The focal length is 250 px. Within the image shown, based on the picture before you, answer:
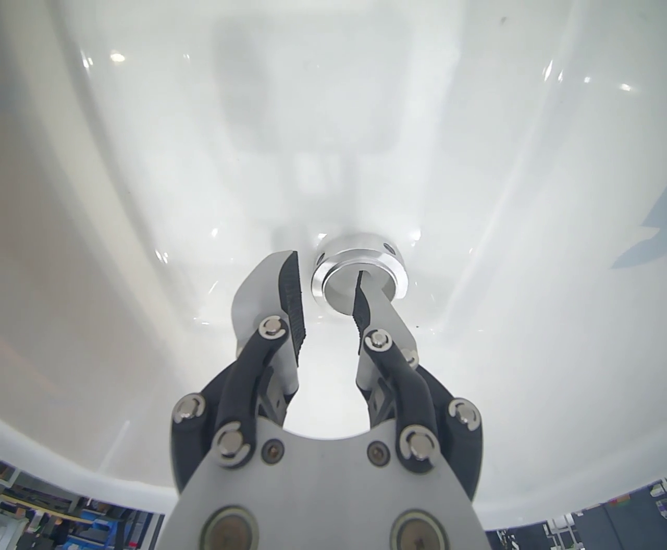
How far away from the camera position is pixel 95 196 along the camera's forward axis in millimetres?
112

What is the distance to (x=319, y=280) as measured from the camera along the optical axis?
0.127m

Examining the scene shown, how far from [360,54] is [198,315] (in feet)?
0.528

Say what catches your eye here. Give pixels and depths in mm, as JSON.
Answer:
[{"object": "short silver collar", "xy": [354, 248], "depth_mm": 118}]

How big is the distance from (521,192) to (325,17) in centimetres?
10.4

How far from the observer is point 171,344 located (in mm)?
173

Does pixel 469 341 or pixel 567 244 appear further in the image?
pixel 469 341

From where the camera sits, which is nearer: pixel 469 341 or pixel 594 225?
pixel 594 225

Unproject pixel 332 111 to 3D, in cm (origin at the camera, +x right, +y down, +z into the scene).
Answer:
(0.3, -6.2, 9.1)

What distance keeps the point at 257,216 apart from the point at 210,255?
0.037m

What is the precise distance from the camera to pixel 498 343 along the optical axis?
0.538 feet

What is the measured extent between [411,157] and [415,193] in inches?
0.62

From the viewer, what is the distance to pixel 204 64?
82mm

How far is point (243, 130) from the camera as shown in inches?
3.75

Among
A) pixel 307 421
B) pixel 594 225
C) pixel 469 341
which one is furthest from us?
pixel 307 421

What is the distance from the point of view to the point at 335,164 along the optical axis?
0.103 meters

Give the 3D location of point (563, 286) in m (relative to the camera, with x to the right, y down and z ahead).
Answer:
(0.139, 0.005, 0.137)

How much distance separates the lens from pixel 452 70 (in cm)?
8.2
